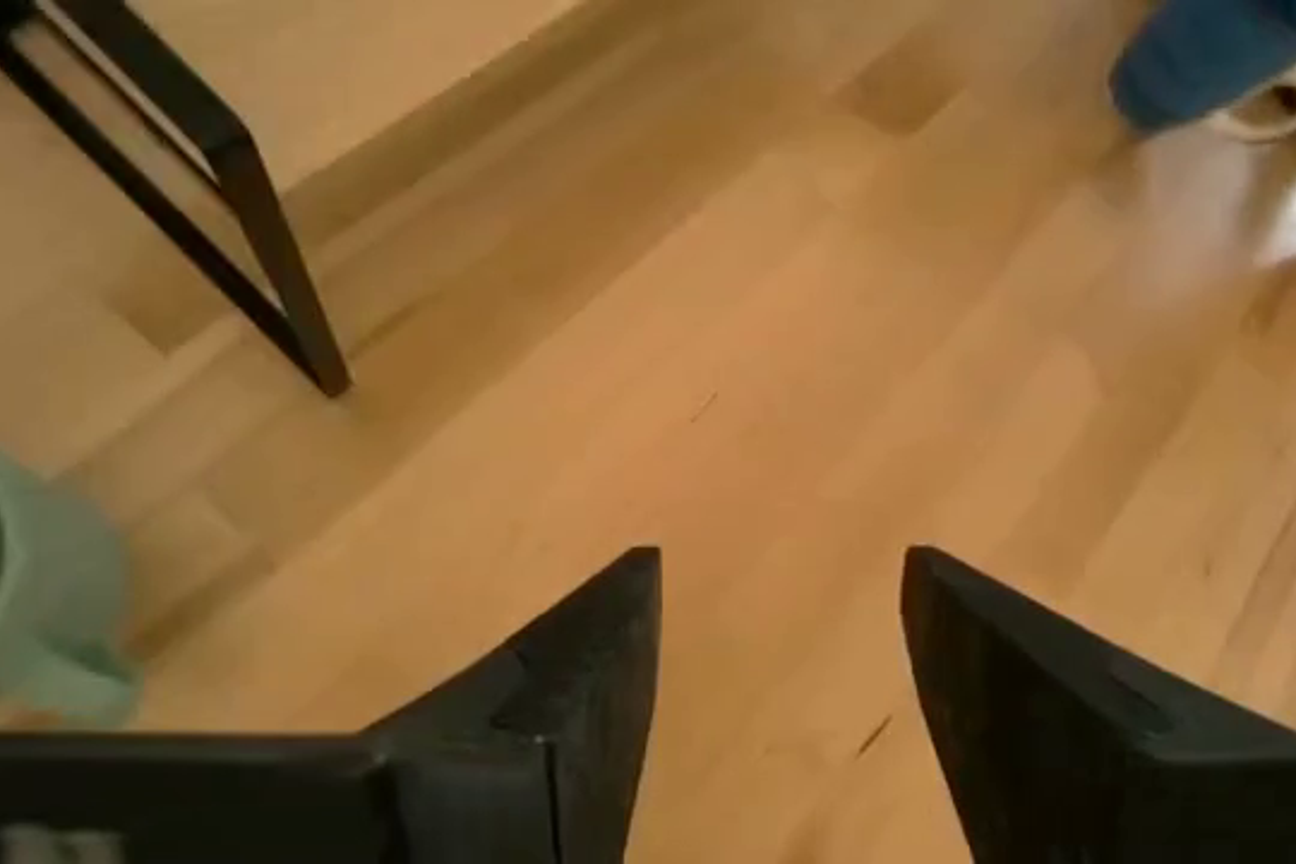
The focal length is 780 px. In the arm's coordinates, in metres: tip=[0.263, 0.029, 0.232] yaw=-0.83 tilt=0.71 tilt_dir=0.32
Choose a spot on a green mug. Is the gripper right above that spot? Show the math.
Green mug: at (3, 589)
Spot straight below the gripper: (543, 639)
Error right in the image: about -0.152 m
Error up in the image: about 0.007 m
Image right, in the arm's axes = (cos(yaw), sin(yaw)) = (cos(-0.83), sin(-0.83)) = (0.675, -0.738)
Image up, in the arm's axes = (-sin(yaw), cos(yaw)) = (0.738, 0.675)
Move = error right * image right + error up * image up = -0.152 * (0.675, -0.738) + 0.007 * (0.738, 0.675) = (-0.097, 0.117) m
Goal = tip + move = (0.263, 0.029) + (-0.097, 0.117) = (0.166, 0.146) m
Length of the move = sqrt((-0.097)^2 + 0.117^2) = 0.152 m
Lined up (within 0.02 m)? 0.152 >= 0.02, so no
